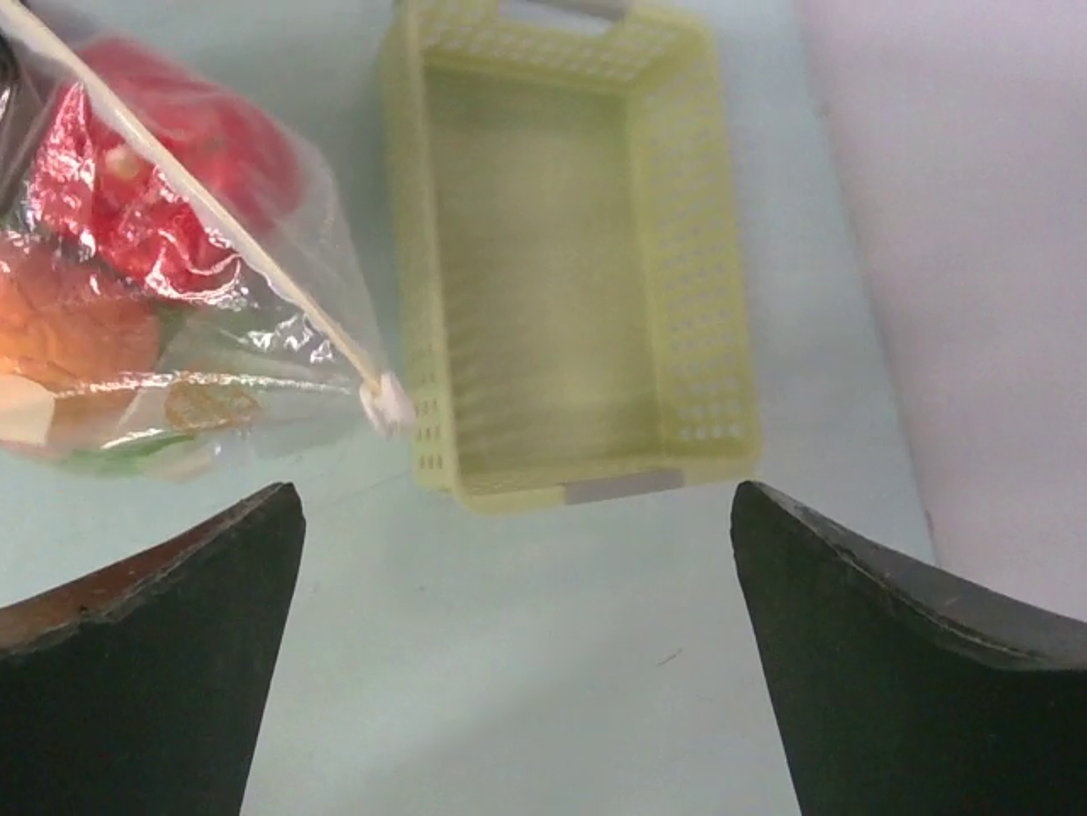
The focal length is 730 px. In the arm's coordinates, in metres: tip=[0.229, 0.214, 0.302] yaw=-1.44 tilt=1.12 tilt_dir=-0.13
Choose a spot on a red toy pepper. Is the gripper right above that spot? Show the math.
Red toy pepper: at (106, 203)
Where the gripper would land: (271, 517)
Offset right in the image ≈ -0.082 m
Offset up in the image ≈ 0.078 m
Image right, in the arm's axes = (cos(yaw), sin(yaw)) = (cos(-1.44), sin(-1.44)) = (0.130, -0.991)
Image up, in the arm's axes = (-sin(yaw), cos(yaw)) = (0.991, 0.130)
Move = offset right · image right + offset up · image up = -0.082 · (0.130, -0.991) + 0.078 · (0.991, 0.130) = (0.067, 0.091) m
New position = tip + move = (0.229, 0.214) + (0.067, 0.091) = (0.296, 0.305) m
Length of the move = √(0.067² + 0.091²) = 0.113 m
Lined up (within 0.02 m)? 0.113 ≥ 0.02, so no
